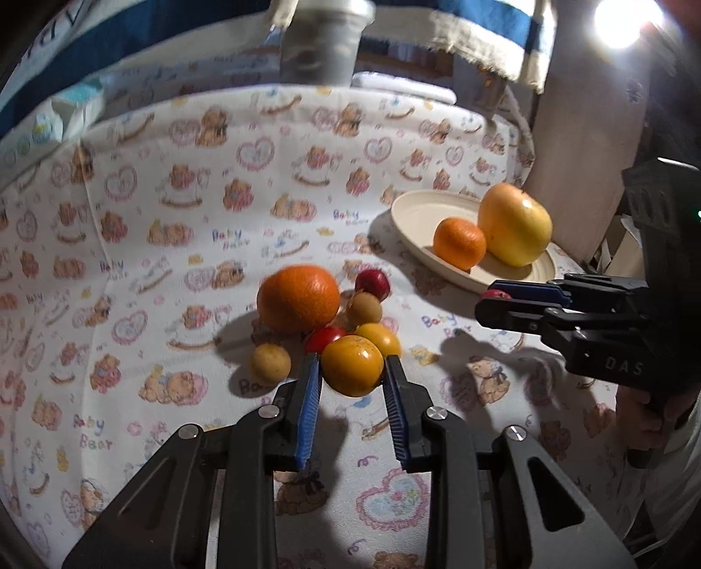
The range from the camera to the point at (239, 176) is 220 millimetres.
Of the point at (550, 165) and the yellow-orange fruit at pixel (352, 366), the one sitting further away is the point at (550, 165).
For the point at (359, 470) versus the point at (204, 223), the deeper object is the point at (204, 223).
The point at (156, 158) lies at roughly 167 millimetres from the camera.
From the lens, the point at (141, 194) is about 177 millimetres away.
